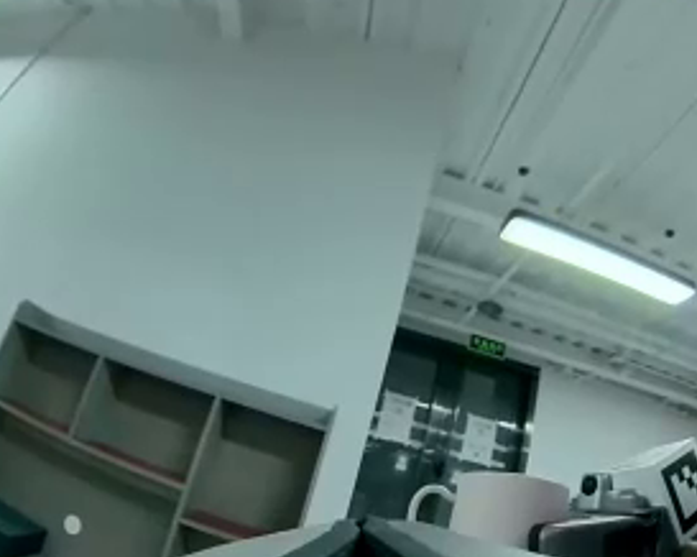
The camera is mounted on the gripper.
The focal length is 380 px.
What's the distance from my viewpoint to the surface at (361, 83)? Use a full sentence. The distance between the lens and the surface at (361, 83) is 148.5 cm.
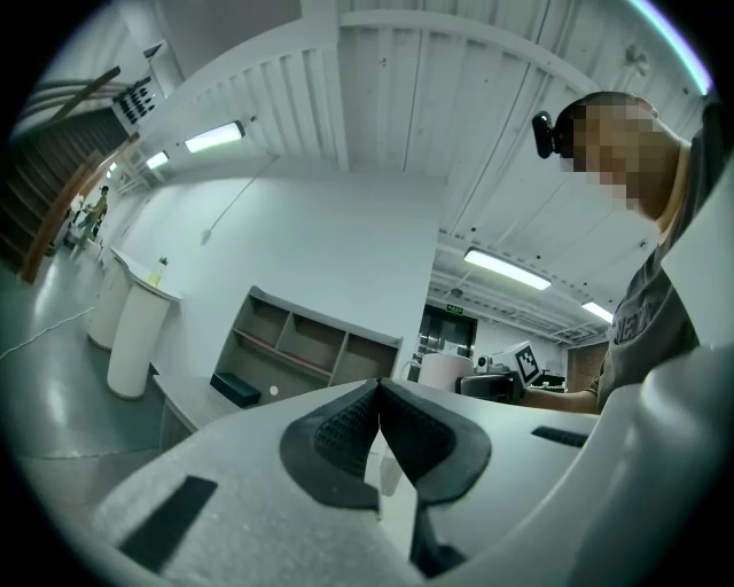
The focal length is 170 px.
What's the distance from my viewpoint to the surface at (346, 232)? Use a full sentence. The distance between the lens and the surface at (346, 232) is 119.3 cm.
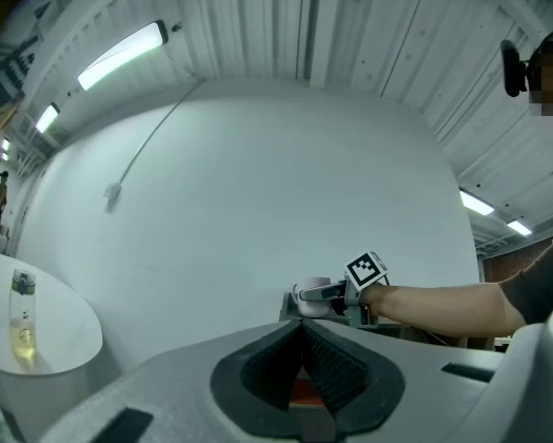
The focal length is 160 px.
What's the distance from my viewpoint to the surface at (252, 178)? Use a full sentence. The distance between the lens and the surface at (252, 178) is 65.9 cm.
